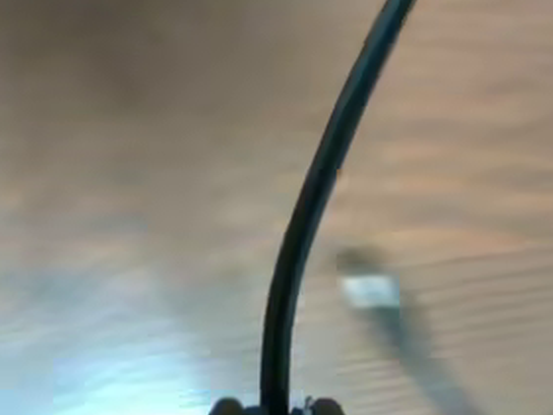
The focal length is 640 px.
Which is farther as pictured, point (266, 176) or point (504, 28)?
point (504, 28)

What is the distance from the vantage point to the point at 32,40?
0.189 metres

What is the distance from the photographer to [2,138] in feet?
0.616

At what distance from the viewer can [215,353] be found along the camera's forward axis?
208 millimetres

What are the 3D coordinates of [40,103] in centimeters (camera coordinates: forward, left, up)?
(19.1, 7.0, 3.1)

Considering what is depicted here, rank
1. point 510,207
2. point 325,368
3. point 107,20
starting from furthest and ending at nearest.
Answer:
point 510,207, point 325,368, point 107,20

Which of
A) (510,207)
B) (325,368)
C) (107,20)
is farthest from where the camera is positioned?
(510,207)

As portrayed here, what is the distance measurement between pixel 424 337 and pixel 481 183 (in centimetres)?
6.0

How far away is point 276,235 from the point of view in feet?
0.700

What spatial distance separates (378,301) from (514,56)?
0.106m

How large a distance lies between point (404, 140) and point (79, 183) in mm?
111

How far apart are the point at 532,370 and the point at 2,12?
0.224m

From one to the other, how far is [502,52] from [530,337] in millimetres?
109

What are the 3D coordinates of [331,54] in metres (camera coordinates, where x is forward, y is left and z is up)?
(0.218, -0.019, 0.052)

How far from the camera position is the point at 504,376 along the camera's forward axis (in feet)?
0.795

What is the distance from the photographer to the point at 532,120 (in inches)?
9.56

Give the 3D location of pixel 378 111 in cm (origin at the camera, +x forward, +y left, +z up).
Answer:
(22.3, -3.6, 3.4)

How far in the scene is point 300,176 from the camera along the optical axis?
215mm

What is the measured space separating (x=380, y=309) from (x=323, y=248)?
0.031 m

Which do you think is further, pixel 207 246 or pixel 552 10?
pixel 552 10

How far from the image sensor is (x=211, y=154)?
0.206 meters

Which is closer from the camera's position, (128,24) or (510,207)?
(128,24)

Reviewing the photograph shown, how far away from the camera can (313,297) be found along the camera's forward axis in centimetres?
21.8
